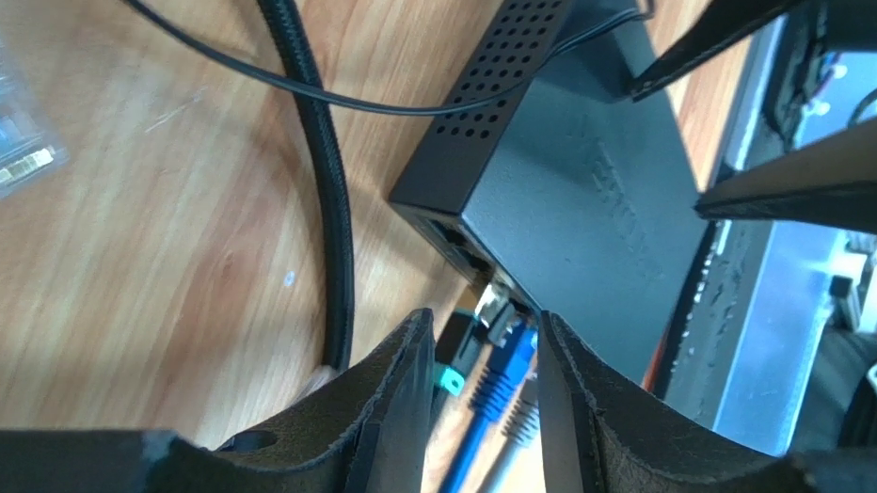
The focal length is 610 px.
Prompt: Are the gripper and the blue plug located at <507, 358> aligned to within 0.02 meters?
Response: no

